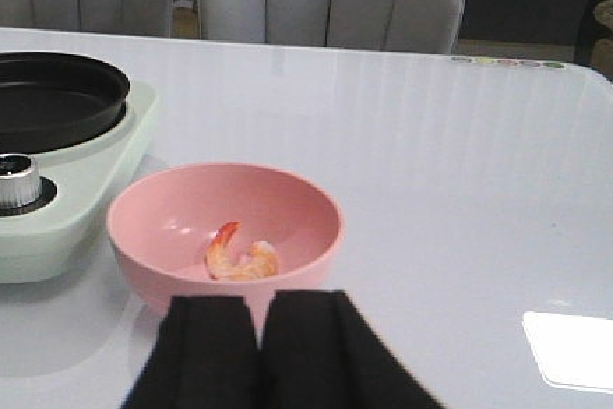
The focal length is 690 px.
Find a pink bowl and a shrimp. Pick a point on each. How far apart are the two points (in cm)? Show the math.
Pink bowl: pixel (165, 219), depth ≈ 42.3 cm
Shrimp: pixel (261, 261), depth ≈ 41.6 cm
Gap in the image plane ≈ 6.4 cm
Depth gap = 42.3 - 41.6 = 0.7 cm
Distance = √(gap in the image plane² + depth gap²) = √(6.4² + 0.7²) = 6.4 cm
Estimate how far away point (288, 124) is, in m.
0.659
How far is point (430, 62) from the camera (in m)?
0.852
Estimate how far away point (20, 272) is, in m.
0.376
